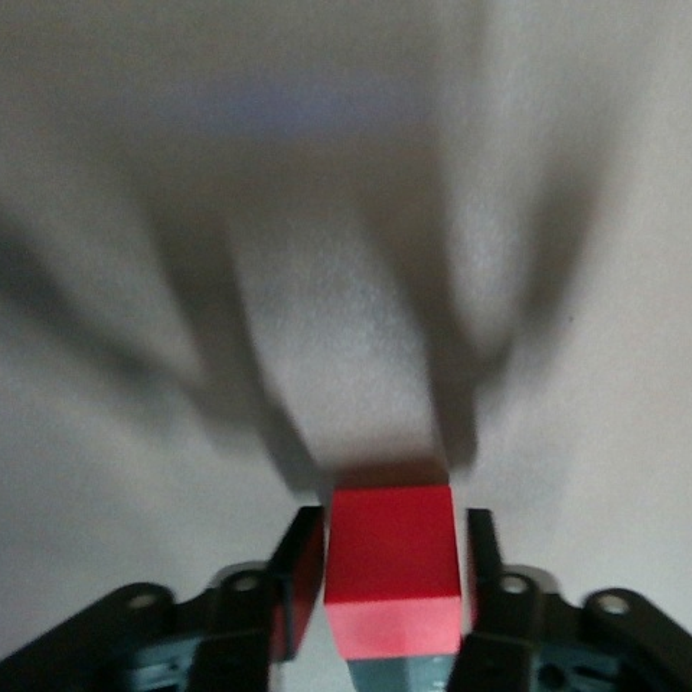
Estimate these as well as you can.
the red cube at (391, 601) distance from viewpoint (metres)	0.134
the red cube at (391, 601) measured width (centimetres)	3.3
